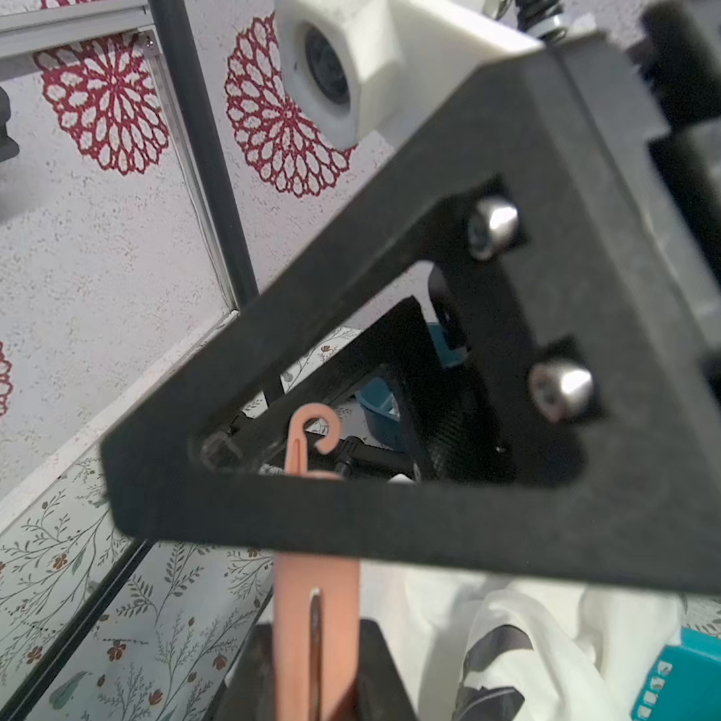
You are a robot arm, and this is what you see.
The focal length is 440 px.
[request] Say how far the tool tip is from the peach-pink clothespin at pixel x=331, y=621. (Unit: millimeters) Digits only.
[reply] 25
